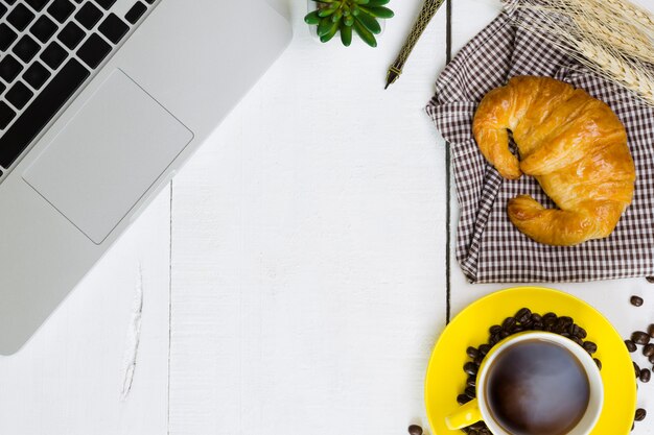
<question>What's the camera's distance to the croissant?</question>
<answer>Approx. 81.6 cm</answer>
<question>What is the depth value of the surface at <178, 83>?</question>
<answer>Approx. 80.5 cm</answer>
<question>Are the camera and the surface at <466, 304> separated by more than 50 cm? Yes or no?</question>
<answer>Yes</answer>
<question>Find out if the surface at <10, 257> is farther than 50 cm from the camera
Yes or no?</question>
<answer>Yes</answer>
<question>Estimate how far from the lens the surface at <532, 93> is.</question>
<answer>Approx. 82.8 cm</answer>
